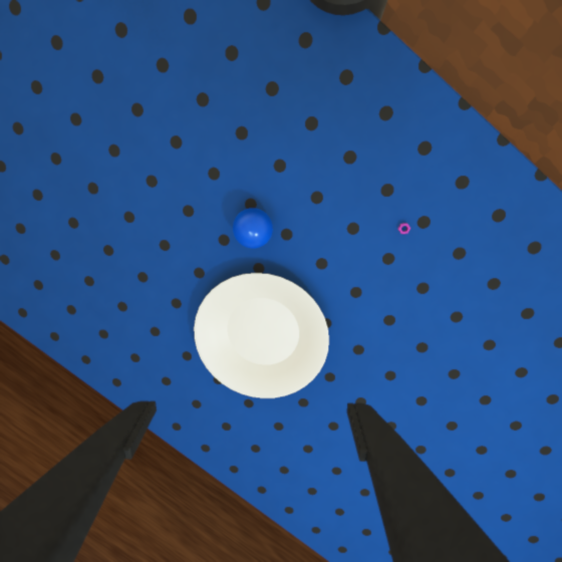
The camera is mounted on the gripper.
Input: Is it the case that the plate at (261, 335) is closer to the camera than the nut at (405, 231)? Yes or no?
Output: no
Input: Is it the case that the ball at (252, 228) is closer to the camera than the spot at (9, 412)? Yes or no?
Output: yes
Input: Is it the case that the spot at (561, 523) is closer to the camera than the spot at (185, 202)? Yes or no?
Output: no
Input: distance camera the spot at (369, 218)
Answer in inches. No need to be exact.
Output: 13 inches, roughly.
Input: I'd like the distance from the camera to the spot at (285, 242). Answer in inches. No need to be exact.
Output: 13 inches, roughly.
Input: camera to the spot at (157, 269) distance pls
Answer in inches. No need to be exact.
Output: 15 inches or so.
Input: Checking: how far is the spot at (88, 221) from my camera right now, in inches? No need to be exact.
Output: 14 inches.
